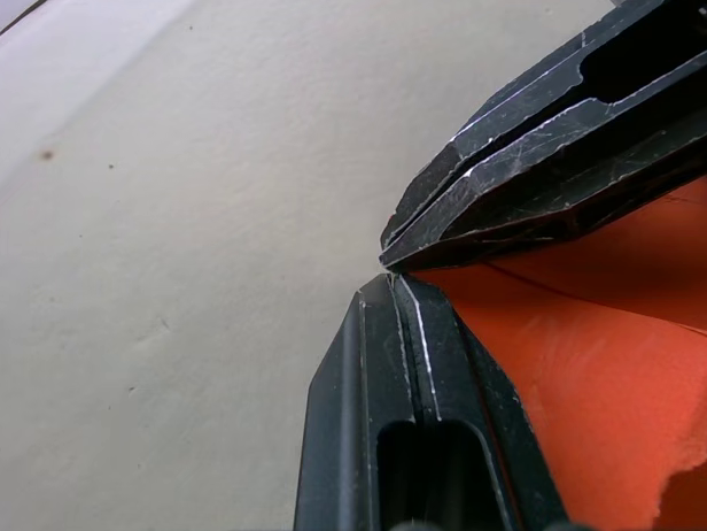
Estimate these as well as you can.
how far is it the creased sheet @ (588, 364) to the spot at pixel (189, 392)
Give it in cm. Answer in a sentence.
My estimate is 7.7 cm.
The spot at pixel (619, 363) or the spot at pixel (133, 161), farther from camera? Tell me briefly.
The spot at pixel (133, 161).
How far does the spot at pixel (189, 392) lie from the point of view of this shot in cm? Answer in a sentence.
I'd estimate 9.0 cm.
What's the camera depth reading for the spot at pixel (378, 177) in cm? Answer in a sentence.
It's roughly 11.4 cm from the lens.
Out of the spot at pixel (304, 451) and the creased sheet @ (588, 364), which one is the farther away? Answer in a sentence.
The creased sheet @ (588, 364), it's more distant.
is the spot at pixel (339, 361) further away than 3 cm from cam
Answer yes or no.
Yes.
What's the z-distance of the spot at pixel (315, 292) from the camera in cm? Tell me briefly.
About 10.0 cm from the camera.
